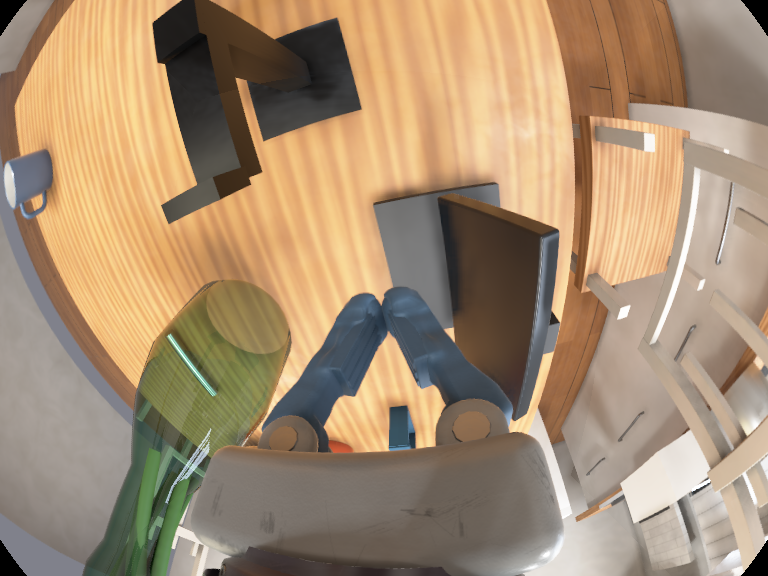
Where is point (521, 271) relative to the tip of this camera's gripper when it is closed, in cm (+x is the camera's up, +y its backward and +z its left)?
(1.9, -1.8, -7.6)

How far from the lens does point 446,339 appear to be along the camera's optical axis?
0.288 ft

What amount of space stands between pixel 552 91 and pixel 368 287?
0.294 m

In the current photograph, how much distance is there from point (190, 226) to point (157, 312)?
196 mm

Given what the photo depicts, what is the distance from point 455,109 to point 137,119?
369 millimetres

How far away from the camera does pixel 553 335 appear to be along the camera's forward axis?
6.47 inches

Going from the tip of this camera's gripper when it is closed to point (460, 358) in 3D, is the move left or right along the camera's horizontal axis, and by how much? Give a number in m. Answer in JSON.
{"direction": "right", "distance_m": 0.022}

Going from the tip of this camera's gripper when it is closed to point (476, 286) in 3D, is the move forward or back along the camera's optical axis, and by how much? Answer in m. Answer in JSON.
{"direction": "forward", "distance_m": 0.077}

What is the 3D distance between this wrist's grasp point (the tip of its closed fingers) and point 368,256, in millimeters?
176

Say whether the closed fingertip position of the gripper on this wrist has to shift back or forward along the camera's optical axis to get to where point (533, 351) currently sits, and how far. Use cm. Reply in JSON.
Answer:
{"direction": "forward", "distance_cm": 3.4}

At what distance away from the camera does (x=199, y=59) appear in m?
0.065

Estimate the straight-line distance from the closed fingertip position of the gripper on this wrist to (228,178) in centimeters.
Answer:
8.4

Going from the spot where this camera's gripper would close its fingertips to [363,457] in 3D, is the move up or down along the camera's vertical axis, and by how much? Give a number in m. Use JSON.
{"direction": "down", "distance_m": 0.022}

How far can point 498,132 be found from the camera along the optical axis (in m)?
0.218

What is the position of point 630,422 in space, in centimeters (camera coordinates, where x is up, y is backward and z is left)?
(-77.4, -100.3, -141.8)

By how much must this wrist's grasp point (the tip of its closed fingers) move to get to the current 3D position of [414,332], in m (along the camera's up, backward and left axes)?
(-0.006, 0.030, -0.010)

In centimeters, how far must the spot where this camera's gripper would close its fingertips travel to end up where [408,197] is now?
15.5

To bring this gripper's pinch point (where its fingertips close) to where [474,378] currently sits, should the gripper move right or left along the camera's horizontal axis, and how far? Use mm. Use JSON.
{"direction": "right", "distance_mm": 25}

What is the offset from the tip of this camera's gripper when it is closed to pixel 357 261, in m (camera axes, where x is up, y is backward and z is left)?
(0.038, -0.173, 0.029)

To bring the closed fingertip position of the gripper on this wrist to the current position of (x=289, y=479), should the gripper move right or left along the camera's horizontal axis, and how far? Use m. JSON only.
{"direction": "left", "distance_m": 0.018}
